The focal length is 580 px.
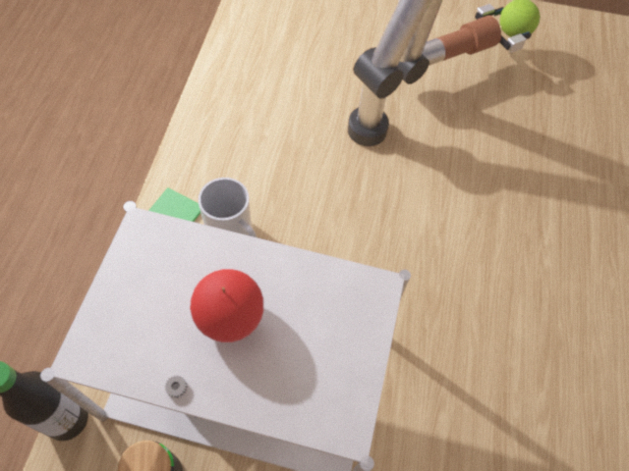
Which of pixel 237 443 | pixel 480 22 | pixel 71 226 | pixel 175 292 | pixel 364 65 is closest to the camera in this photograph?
pixel 175 292

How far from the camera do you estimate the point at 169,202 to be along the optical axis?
38.99 inches

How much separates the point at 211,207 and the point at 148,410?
0.33m

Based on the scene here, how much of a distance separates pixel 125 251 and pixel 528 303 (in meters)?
0.62

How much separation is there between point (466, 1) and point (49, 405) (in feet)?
3.70

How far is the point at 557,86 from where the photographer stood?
1.17m

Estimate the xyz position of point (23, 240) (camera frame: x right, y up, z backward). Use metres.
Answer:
(-0.964, -0.018, -1.932)

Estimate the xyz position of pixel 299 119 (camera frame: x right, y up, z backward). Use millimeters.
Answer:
(-29, 219, -1100)

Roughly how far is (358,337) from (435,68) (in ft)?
2.33

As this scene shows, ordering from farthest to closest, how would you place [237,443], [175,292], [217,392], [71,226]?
[71,226]
[237,443]
[175,292]
[217,392]

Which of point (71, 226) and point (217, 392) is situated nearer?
point (217, 392)

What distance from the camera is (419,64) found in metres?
1.04

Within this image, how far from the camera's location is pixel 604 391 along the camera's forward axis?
2.870 feet

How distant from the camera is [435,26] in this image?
123.7cm

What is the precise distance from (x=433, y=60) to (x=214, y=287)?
67.2cm

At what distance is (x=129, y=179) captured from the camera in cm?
206.6

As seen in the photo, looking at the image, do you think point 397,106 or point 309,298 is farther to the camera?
point 397,106

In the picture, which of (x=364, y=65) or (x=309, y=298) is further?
(x=364, y=65)

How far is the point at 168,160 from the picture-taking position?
41.04 inches

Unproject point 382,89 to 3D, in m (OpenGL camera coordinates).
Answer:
(0.111, 0.236, -0.946)

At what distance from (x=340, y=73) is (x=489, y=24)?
11.54 inches

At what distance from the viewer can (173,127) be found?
1079 millimetres

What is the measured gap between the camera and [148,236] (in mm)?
720
